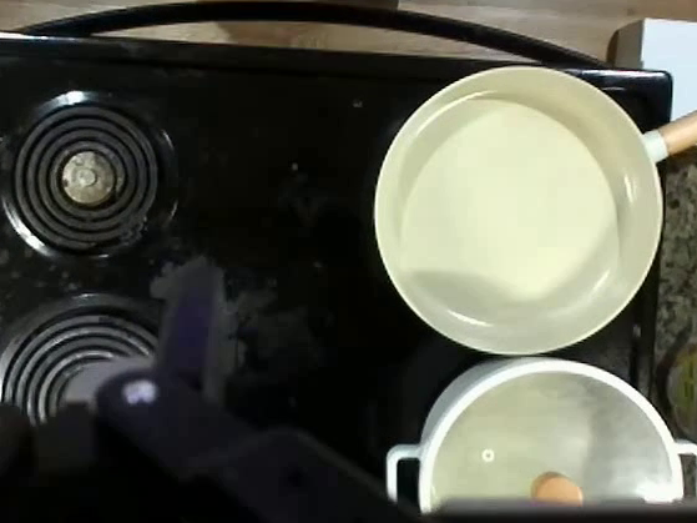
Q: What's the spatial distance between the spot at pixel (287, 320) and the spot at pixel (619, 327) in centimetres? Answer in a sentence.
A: The spot at pixel (619, 327) lies at a distance from the spot at pixel (287, 320) of about 35.9cm.
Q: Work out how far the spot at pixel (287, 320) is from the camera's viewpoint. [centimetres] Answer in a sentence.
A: The photo places the spot at pixel (287, 320) at a depth of 98.1cm.
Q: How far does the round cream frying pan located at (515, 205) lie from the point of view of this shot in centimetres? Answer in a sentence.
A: From the lens, the round cream frying pan located at (515, 205) is about 97.0cm away.
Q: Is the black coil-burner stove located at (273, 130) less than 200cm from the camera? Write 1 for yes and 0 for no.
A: 1
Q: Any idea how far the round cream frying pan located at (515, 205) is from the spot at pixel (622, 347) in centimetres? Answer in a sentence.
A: The spot at pixel (622, 347) lies at a distance from the round cream frying pan located at (515, 205) of about 19.9cm.
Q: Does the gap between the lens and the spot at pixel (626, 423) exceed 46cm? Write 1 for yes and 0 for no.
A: 1
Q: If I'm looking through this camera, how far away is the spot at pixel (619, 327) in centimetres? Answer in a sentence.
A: The camera is separated from the spot at pixel (619, 327) by 101.0cm.
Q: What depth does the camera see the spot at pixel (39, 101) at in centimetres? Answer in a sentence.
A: As far as I can tell, the spot at pixel (39, 101) is 92.9cm from the camera.
